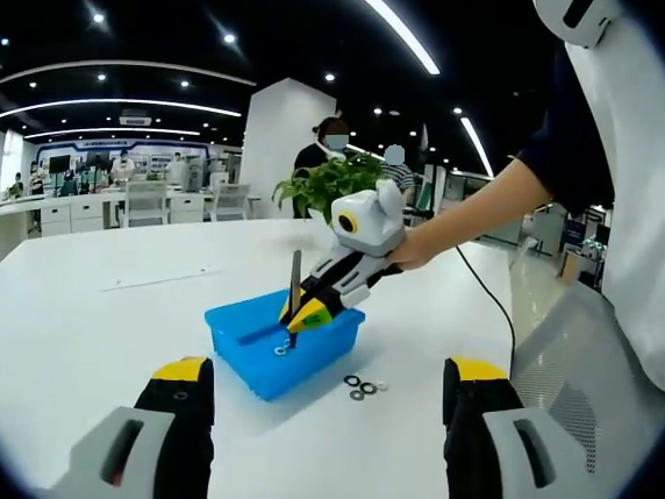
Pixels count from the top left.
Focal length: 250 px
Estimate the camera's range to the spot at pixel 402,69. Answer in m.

2.59 m.

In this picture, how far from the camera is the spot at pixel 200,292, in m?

Approximately 0.40 m.

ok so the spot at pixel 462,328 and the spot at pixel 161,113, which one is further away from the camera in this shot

The spot at pixel 161,113 is the farther one.

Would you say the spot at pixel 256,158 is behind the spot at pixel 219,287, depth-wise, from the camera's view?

Yes.

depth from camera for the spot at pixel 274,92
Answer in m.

3.06 m, roughly.

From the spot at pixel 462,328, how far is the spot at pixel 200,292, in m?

Roughly 0.48 m.

